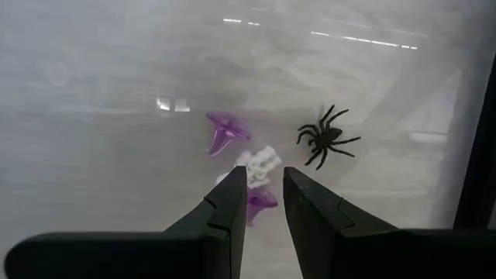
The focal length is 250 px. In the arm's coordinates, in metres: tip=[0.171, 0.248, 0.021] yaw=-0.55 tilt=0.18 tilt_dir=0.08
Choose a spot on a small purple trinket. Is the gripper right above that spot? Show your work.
Small purple trinket: at (231, 130)
Going straight down, the gripper lands at: (260, 163)
Offset right in the image ≈ -0.014 m
Offset up in the image ≈ 0.017 m
Image right, in the arm's axes = (cos(yaw), sin(yaw)) = (cos(-0.55), sin(-0.55)) = (0.853, -0.523)
Image up, in the arm's axes = (-sin(yaw), cos(yaw)) = (0.523, 0.853)
Move = offset right × image right + offset up × image up = -0.014 × (0.853, -0.523) + 0.017 × (0.523, 0.853) = (-0.003, 0.022) m
New position = tip + move = (0.171, 0.248) + (-0.003, 0.022) = (0.168, 0.270) m
Length of the move = √((-0.003)² + 0.022²) = 0.022 m
Lined up (within 0.02 m)? 0.022 ≥ 0.02, so no
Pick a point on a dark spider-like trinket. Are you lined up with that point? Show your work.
Dark spider-like trinket: at (324, 136)
Going straight down, the gripper lands at: (260, 163)
Offset right in the image ≈ 0.035 m
Offset up in the image ≈ 0.013 m
Image right, in the arm's axes = (cos(yaw), sin(yaw)) = (cos(-0.55), sin(-0.55)) = (0.853, -0.523)
Image up, in the arm's axes = (-sin(yaw), cos(yaw)) = (0.523, 0.853)
Move = offset right × image right + offset up × image up = 0.035 × (0.853, -0.523) + 0.013 × (0.523, 0.853) = (0.037, -0.007) m
New position = tip + move = (0.171, 0.248) + (0.037, -0.007) = (0.208, 0.241) m
Length of the move = √(0.037² + (-0.007)²) = 0.038 m
Lined up (within 0.02 m)? 0.038 ≥ 0.02, so no
